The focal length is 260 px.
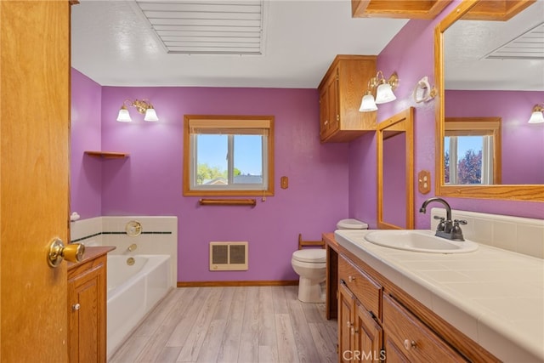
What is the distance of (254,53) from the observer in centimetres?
224

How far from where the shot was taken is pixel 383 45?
212 centimetres

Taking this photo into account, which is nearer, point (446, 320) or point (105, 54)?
point (446, 320)

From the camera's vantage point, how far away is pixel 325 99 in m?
2.73

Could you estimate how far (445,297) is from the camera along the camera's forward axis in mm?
584

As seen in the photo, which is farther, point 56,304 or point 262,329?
point 262,329

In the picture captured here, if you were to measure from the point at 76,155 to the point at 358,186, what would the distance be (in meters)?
2.88

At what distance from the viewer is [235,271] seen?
300 centimetres

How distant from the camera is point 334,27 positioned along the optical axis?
6.16ft

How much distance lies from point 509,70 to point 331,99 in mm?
1588

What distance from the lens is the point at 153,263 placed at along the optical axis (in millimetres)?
2688

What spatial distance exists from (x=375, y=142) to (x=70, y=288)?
2360 millimetres

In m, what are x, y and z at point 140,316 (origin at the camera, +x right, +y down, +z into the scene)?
(-1.09, 1.12, 2.17)

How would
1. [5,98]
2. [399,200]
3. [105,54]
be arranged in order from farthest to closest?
1. [105,54]
2. [399,200]
3. [5,98]

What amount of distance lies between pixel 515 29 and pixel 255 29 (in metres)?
1.47

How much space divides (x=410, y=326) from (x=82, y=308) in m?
1.47

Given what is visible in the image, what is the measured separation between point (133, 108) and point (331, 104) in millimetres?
2229

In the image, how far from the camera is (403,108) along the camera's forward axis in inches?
73.0

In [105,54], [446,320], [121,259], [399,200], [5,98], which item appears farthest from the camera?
[121,259]

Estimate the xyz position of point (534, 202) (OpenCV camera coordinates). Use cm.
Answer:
(98, 8, 97)

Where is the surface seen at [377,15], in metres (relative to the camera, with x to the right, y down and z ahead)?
(0.59, -0.93, 1.46)

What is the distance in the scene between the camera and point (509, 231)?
1.02 m
